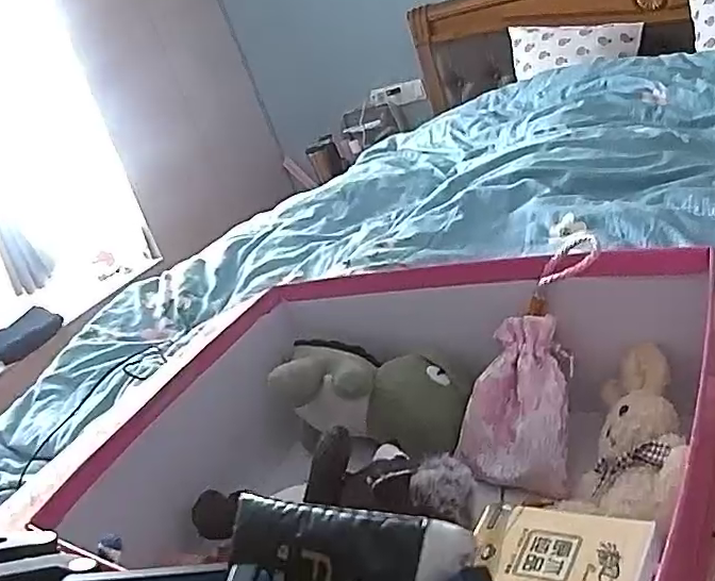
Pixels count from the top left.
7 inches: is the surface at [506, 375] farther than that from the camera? yes
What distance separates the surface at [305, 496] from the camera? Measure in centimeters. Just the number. 31.7
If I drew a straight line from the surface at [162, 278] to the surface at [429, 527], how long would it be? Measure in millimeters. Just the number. 1362
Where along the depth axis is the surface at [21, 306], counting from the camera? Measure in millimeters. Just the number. 2374
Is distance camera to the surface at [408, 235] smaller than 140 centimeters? yes
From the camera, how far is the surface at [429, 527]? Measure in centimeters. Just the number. 11.2
